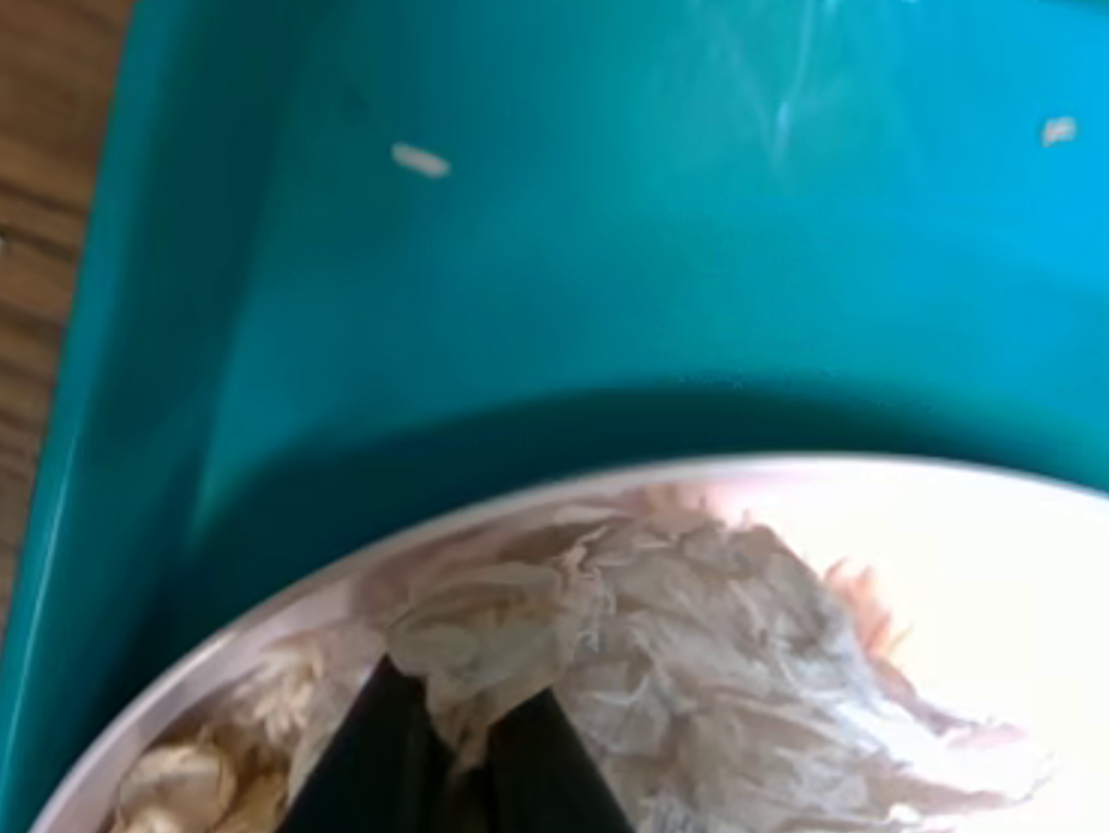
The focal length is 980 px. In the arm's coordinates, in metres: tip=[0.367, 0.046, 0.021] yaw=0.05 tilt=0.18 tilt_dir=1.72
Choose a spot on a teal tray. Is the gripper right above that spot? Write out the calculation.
Teal tray: pixel (734, 25)
Spot straight below the gripper: (456, 568)
Error right in the picture ≈ 0.028 m
Error up in the picture ≈ 0.065 m
Picture right, in the arm's axes = (cos(yaw), sin(yaw)) = (cos(0.05), sin(0.05)) = (0.999, 0.050)
Picture up, in the arm's axes = (-sin(yaw), cos(yaw)) = (-0.050, 0.999)
Move = error right * picture right + error up * picture up = 0.028 * (0.999, 0.050) + 0.065 * (-0.050, 0.999) = (0.025, 0.066) m
Goal = tip + move = (0.367, 0.046) + (0.025, 0.066) = (0.392, 0.112) m
Distance to move = sqrt(0.025^2 + 0.066^2) = 0.071 m
Lined up (within 0.02 m)? 0.071 >= 0.02, so no
